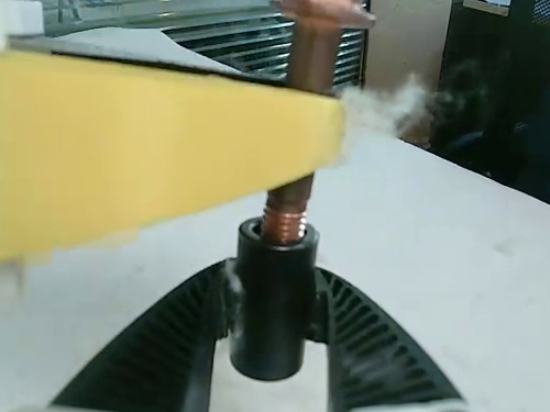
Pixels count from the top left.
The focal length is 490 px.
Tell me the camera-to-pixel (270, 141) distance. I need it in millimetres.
82
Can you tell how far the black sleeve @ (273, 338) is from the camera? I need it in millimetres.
124
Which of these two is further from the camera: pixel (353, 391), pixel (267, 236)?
pixel (267, 236)
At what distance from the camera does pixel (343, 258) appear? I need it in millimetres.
336
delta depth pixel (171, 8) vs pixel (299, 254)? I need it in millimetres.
689
